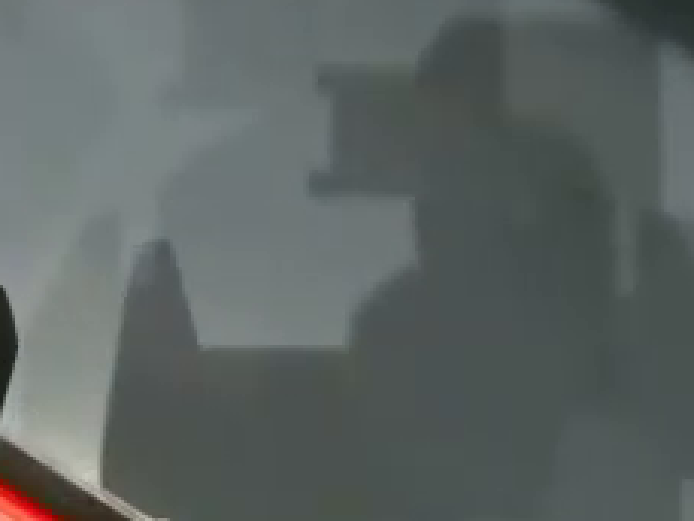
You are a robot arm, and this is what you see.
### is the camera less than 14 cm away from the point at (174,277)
No

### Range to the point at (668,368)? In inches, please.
Relative to the camera, the point at (668,368) sits at a depth of 7.6 in.

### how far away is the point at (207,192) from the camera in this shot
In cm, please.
Looking through the camera, the point at (207,192) is about 19.7 cm away.

